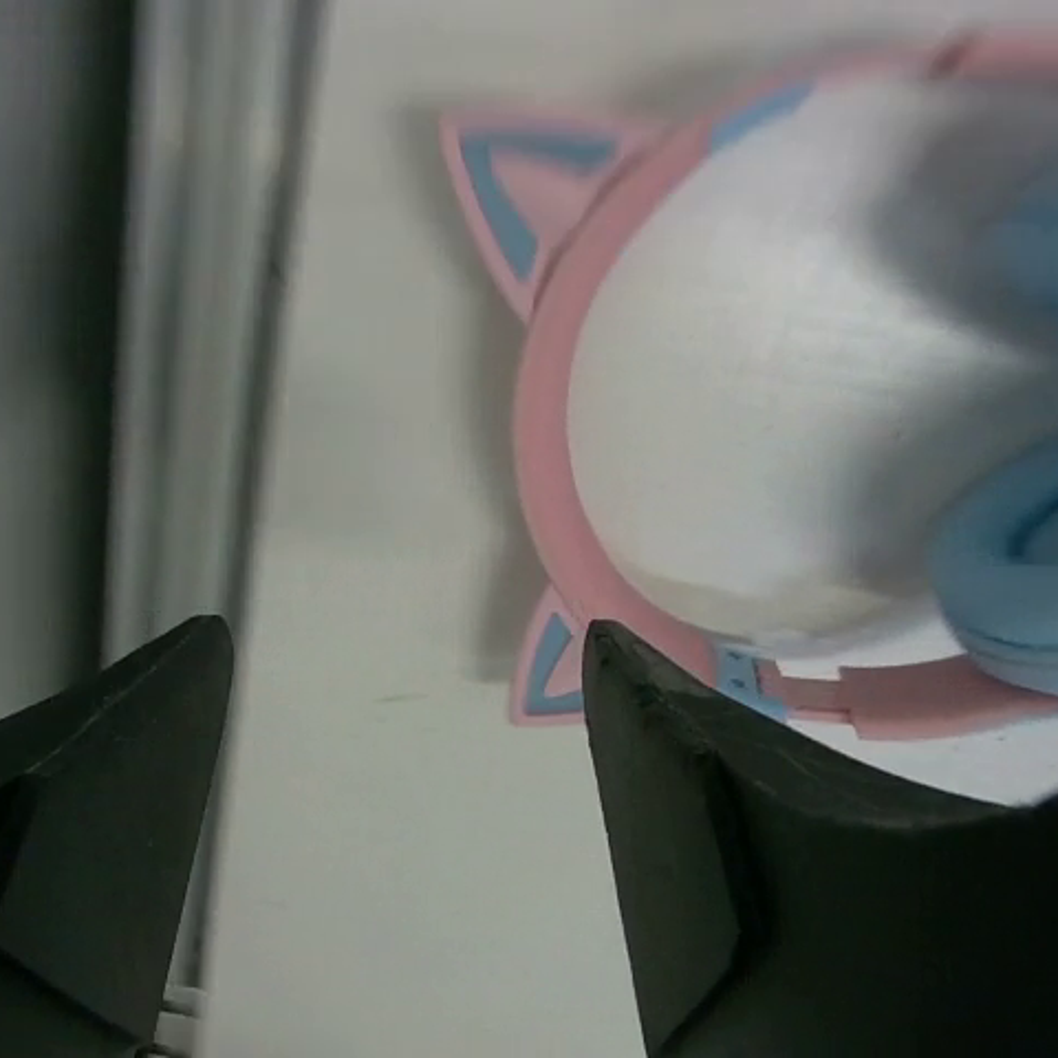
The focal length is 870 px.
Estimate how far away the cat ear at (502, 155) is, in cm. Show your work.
Actual size ≈ 4.6 cm
Edge pixels: (448, 116), (583, 215)
Size in the image = √((583 - 448)² + (215 - 116)²) = 167 px
Distance from the camera = focal length · actual size / size in the image = 870 · 4.6 / 167 = 24.0 cm
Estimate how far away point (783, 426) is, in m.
0.259
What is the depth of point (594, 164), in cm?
23.9
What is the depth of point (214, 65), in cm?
24.3
